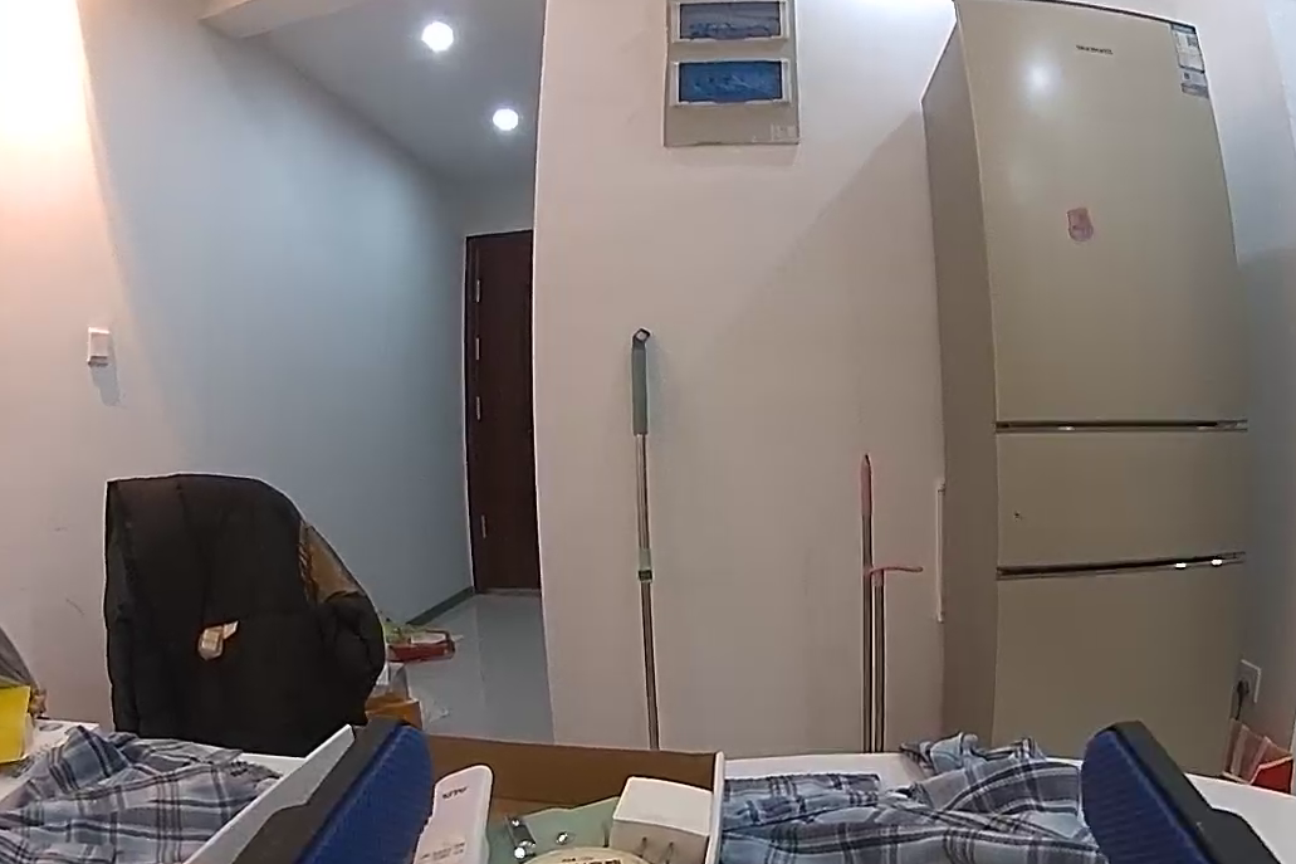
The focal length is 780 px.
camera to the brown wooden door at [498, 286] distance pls 430.2 cm from the camera.
